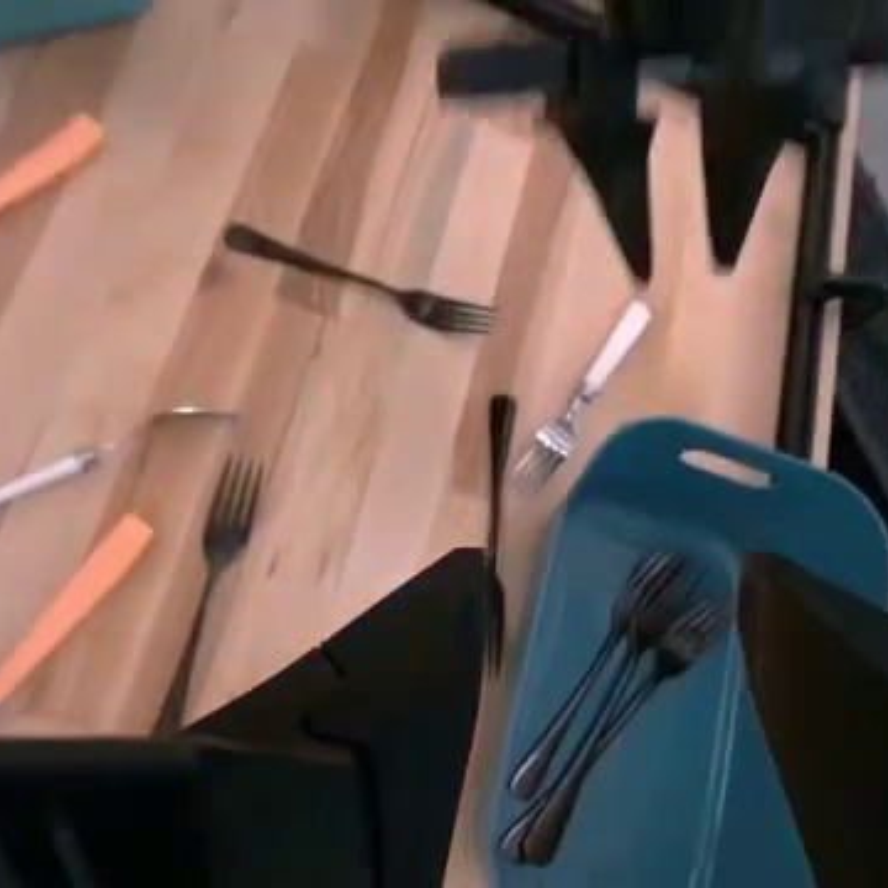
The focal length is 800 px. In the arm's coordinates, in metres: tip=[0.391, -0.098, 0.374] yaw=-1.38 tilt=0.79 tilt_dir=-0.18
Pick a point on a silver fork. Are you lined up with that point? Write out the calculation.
Silver fork: at (553, 447)
Where the gripper would land if lowered straight down: (326, 708)
Error right in the image ≈ 0.127 m
Error up in the image ≈ 0.163 m
Image right, in the arm's axes = (cos(yaw), sin(yaw)) = (cos(-1.38), sin(-1.38)) = (0.190, -0.982)
Image up, in the arm's axes = (-sin(yaw), cos(yaw)) = (0.982, 0.190)
Move = error right × image right + error up × image up = 0.127 × (0.190, -0.982) + 0.163 × (0.982, 0.190) = (0.184, -0.094) m
New position = tip + move = (0.391, -0.098) + (0.184, -0.094) = (0.575, -0.192) m
Distance to move = √(0.184² + (-0.094)²) = 0.207 m
Lined up (within 0.02 m)? 0.207 ≥ 0.02, so no
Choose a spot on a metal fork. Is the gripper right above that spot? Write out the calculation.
Metal fork: at (657, 571)
Where the gripper would land if lowered straight down: (326, 708)
Error right in the image ≈ 0.198 m
Error up in the image ≈ 0.088 m
Image right, in the arm's axes = (cos(yaw), sin(yaw)) = (cos(-1.38), sin(-1.38)) = (0.190, -0.982)
Image up, in the arm's axes = (-sin(yaw), cos(yaw)) = (0.982, 0.190)
Move = error right × image right + error up × image up = 0.198 × (0.190, -0.982) + 0.088 × (0.982, 0.190) = (0.124, -0.178) m
New position = tip + move = (0.391, -0.098) + (0.124, -0.178) = (0.515, -0.276) m
Distance to move = √(0.124² + (-0.178)²) = 0.217 m
Lined up (within 0.02 m)? 0.217 ≥ 0.02, so no
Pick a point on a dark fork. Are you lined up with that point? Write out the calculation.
Dark fork: at (447, 316)
Where the gripper would land if lowered straight down: (326, 708)
Error right in the image ≈ 0.052 m
Error up in the image ≈ 0.243 m
Image right, in the arm's axes = (cos(yaw), sin(yaw)) = (cos(-1.38), sin(-1.38)) = (0.190, -0.982)
Image up, in the arm's axes = (-sin(yaw), cos(yaw)) = (0.982, 0.190)
Move = error right × image right + error up × image up = 0.052 × (0.190, -0.982) + 0.243 × (0.982, 0.190) = (0.249, -0.005) m
New position = tip + move = (0.391, -0.098) + (0.249, -0.005) = (0.640, -0.103) m
Distance to move = √(0.249² + (-0.005)²) = 0.249 m
Lined up (within 0.02 m)? 0.249 ≥ 0.02, so no
